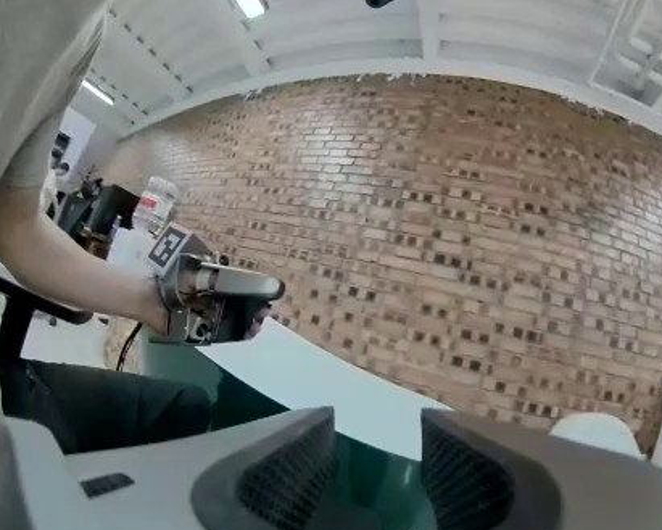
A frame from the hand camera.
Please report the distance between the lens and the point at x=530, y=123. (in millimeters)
1034 mm
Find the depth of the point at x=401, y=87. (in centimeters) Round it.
145 cm
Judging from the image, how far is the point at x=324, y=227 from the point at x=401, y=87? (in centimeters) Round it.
115 cm
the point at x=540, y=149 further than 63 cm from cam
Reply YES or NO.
YES
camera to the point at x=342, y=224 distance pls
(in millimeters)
1277 mm
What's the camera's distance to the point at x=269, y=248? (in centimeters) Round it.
142 cm
